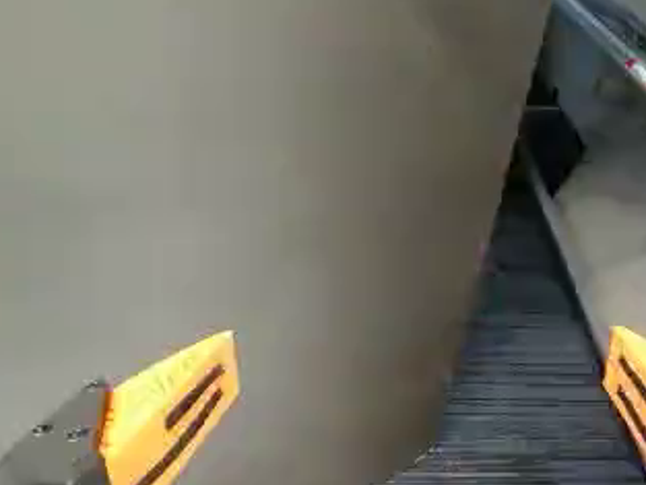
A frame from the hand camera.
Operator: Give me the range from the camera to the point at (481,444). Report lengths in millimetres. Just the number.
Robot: 1000
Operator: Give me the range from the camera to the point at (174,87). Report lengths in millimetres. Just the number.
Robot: 356
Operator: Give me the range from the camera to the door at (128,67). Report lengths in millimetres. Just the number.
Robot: 337
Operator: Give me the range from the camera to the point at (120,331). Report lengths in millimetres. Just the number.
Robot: 467
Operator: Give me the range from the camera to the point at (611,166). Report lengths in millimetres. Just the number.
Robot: 1247
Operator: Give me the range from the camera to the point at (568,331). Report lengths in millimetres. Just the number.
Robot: 1208
